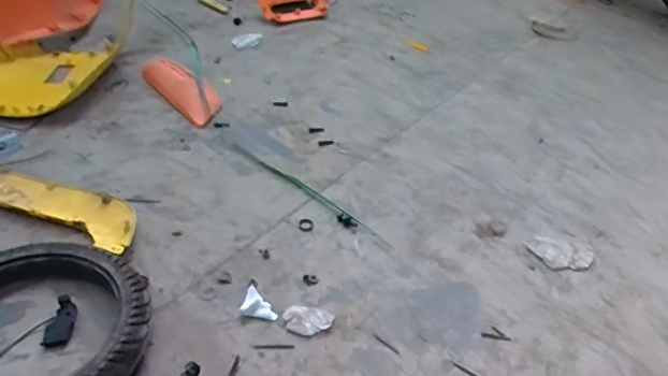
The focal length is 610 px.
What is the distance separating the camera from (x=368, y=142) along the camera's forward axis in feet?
4.55

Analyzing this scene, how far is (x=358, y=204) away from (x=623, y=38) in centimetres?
110.5

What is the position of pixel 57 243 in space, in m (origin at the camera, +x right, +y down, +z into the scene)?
(-0.458, 0.092, 1.004)

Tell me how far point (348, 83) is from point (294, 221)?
1.725ft

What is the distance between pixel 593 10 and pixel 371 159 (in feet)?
3.54

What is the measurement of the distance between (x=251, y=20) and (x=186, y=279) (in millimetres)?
986

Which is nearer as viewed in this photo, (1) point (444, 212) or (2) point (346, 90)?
(1) point (444, 212)

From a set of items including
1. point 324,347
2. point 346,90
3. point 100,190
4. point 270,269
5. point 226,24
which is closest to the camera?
point 324,347

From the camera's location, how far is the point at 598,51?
176.5cm

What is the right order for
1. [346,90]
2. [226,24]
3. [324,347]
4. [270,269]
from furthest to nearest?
[226,24] → [346,90] → [270,269] → [324,347]

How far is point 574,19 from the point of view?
1.86m

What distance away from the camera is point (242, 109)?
56.81 inches

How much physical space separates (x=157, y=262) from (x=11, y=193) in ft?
1.03

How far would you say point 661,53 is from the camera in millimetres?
1747

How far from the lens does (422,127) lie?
1.46 m

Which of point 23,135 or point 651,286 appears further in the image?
point 23,135

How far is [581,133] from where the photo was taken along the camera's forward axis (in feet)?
4.75

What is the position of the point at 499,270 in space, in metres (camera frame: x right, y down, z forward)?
(0.301, 0.149, 1.101)

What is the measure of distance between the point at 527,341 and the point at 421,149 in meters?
0.53

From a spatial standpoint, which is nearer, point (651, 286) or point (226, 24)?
point (651, 286)

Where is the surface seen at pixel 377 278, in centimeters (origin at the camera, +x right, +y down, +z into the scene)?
(7.8, 16.2, 108.2)

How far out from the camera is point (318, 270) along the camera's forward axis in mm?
1082

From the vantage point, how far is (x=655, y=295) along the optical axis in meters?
1.07
